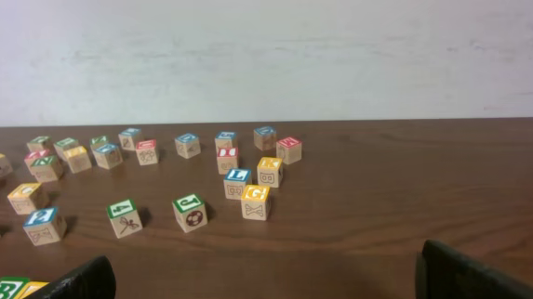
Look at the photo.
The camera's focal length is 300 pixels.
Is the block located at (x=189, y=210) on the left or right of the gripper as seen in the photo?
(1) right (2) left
2
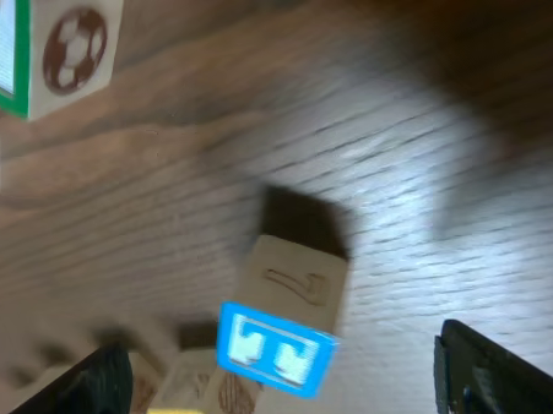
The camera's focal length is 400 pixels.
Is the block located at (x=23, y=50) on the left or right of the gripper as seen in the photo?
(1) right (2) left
2
